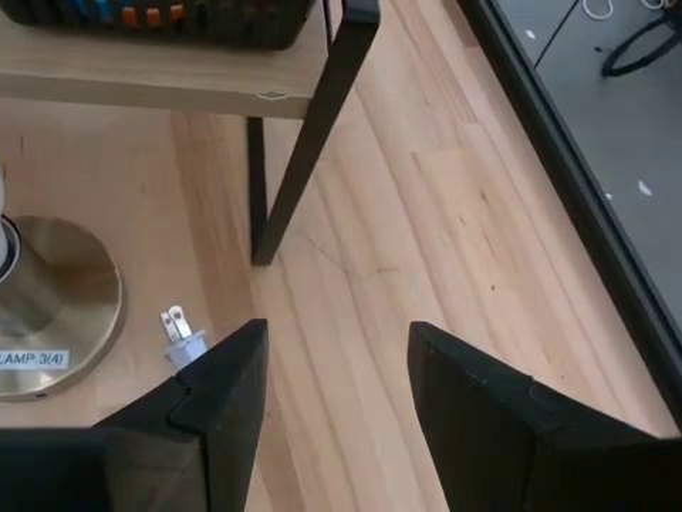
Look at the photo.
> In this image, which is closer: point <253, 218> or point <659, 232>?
point <253, 218>
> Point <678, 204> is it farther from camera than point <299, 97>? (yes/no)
yes
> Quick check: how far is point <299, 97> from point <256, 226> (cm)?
15.2 cm
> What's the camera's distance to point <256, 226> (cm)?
29.0 cm
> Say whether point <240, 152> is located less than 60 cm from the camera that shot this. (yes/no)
yes
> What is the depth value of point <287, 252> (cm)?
29.0 cm
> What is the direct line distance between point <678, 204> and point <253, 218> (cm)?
184.3 cm
